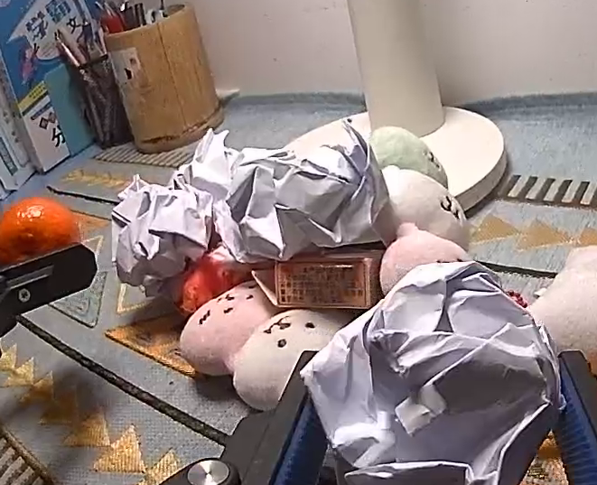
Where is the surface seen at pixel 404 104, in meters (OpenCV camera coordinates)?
(0.071, -0.095, 0.376)

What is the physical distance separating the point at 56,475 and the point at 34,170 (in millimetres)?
490

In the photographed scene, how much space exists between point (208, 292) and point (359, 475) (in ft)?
0.571

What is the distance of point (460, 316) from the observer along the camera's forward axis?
10.7 centimetres

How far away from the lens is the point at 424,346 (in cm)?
10.0

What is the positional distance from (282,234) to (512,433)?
0.138 meters

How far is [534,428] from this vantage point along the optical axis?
0.096 meters

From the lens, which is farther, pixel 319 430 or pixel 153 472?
pixel 153 472

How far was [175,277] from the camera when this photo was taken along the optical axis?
0.285 m

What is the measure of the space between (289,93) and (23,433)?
1.327 ft

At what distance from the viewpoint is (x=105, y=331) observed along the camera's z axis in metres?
0.314

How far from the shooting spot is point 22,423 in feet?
0.897

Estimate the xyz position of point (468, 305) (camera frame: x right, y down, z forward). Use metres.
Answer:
(0.034, 0.013, 0.108)

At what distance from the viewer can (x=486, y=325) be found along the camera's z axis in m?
0.106

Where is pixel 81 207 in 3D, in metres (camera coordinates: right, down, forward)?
(-0.206, -0.031, 0.503)

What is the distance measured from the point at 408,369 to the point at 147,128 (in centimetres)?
50.4

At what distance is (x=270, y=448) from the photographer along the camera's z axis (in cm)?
9.1

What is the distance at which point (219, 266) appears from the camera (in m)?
0.262

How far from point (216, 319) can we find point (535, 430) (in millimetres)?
165
